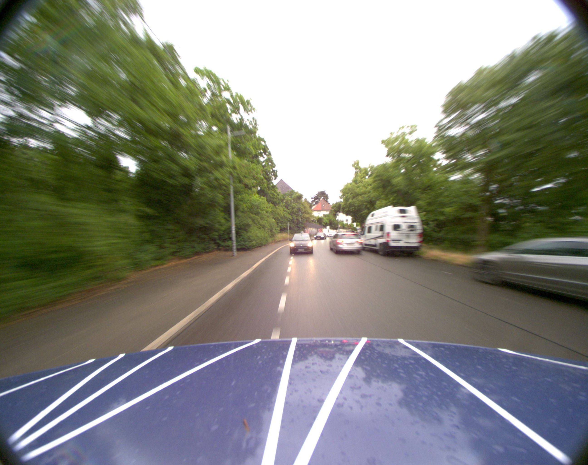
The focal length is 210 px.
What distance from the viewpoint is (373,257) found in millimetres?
12740

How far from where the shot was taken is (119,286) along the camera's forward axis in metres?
6.59

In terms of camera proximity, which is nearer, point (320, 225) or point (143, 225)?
point (143, 225)

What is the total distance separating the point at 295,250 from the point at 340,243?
327 cm

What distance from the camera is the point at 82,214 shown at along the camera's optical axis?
5314 mm

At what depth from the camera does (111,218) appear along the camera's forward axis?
262 inches

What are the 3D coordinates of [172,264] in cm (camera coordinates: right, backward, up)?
(-638, -1069, -154)

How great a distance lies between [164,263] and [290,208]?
2949 cm

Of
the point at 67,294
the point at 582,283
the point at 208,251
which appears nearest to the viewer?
the point at 582,283

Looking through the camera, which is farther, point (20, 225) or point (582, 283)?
point (20, 225)

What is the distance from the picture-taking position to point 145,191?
997 cm

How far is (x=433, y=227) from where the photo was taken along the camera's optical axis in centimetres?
2350

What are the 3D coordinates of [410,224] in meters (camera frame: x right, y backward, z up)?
(6.83, -12.17, 0.61)

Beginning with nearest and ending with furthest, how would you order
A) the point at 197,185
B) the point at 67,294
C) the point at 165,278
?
1. the point at 67,294
2. the point at 165,278
3. the point at 197,185

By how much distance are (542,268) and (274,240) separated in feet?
77.3

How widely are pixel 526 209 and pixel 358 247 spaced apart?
1046 cm

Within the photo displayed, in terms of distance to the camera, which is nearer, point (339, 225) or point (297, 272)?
point (297, 272)

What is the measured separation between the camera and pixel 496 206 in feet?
47.6

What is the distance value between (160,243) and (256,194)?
65.8 feet

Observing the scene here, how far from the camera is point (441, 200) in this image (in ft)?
44.3

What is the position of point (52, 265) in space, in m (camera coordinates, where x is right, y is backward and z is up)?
(-5.76, -4.90, -0.72)

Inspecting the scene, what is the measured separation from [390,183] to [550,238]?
8.40 meters

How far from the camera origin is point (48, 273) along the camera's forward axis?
4741mm
